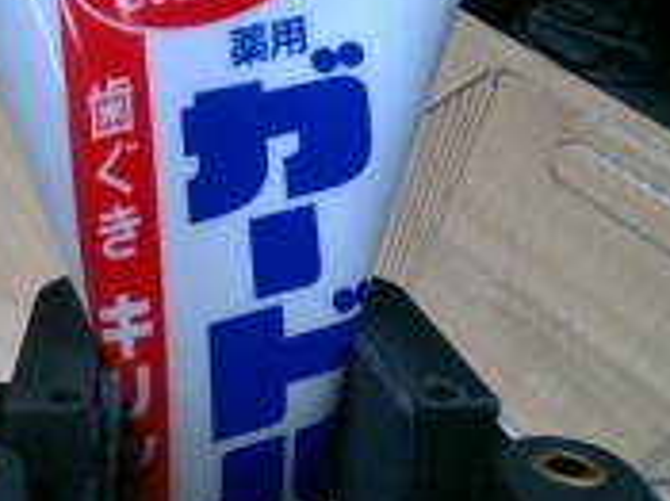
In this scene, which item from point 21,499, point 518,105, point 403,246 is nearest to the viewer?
point 21,499

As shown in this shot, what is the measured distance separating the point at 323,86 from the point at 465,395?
0.101ft

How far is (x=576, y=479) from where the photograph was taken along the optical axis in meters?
0.074

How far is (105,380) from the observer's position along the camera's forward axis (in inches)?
3.10

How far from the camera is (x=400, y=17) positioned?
7.8cm

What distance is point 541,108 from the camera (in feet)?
0.903

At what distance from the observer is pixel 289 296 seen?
8.3cm

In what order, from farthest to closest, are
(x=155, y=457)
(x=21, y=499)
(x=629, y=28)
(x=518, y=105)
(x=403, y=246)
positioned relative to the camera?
(x=629, y=28) → (x=403, y=246) → (x=518, y=105) → (x=155, y=457) → (x=21, y=499)

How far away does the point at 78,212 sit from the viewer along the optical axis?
0.240ft

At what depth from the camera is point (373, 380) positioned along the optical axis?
0.277 ft

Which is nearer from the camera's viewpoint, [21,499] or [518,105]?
[21,499]

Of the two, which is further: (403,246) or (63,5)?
(403,246)

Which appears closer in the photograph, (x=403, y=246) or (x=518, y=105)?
(x=518, y=105)

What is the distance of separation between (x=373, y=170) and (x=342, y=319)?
1.6cm

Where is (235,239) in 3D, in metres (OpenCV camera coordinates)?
(-0.009, -0.001, 0.078)

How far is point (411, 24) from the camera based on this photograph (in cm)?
7.9

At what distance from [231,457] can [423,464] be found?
0.021 meters

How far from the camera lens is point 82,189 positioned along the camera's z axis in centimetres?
7.2

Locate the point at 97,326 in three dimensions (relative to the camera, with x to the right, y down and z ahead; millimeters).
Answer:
(-23, 7, 78)

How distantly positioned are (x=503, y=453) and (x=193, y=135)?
1.51 inches

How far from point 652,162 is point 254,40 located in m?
0.209

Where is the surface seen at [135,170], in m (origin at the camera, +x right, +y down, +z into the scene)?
(-0.018, -0.007, 0.073)
